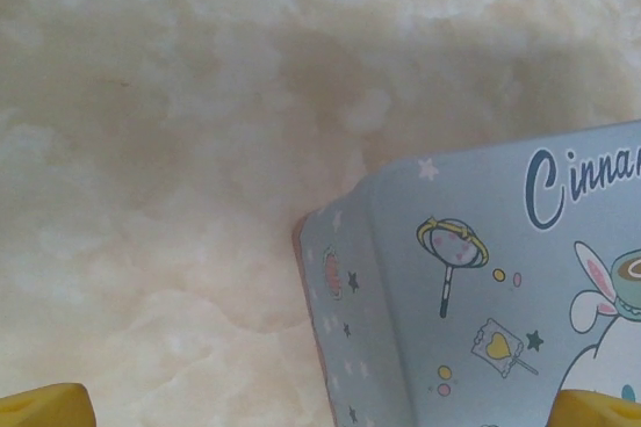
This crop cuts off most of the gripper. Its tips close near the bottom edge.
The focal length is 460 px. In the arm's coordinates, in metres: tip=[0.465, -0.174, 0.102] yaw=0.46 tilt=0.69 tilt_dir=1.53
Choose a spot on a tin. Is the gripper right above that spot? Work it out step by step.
Tin: at (511, 310)
Spot straight below the gripper: (237, 363)
Gap right in the image ≈ 0.058 m
Gap up in the image ≈ 0.020 m
Image right, in the arm's axes = (cos(yaw), sin(yaw)) = (cos(0.46), sin(0.46)) = (0.896, 0.444)
Image up, in the arm's axes = (-sin(yaw), cos(yaw)) = (-0.444, 0.896)
Move = gap right × image right + gap up × image up = 0.058 × (0.896, 0.444) + 0.020 × (-0.444, 0.896) = (0.043, 0.044) m
Goal = tip + move = (0.465, -0.174) + (0.043, 0.044) = (0.508, -0.130) m
Distance to move = √(0.043² + 0.044²) = 0.062 m
Lined up (within 0.02 m)? 0.062 ≥ 0.02, so no
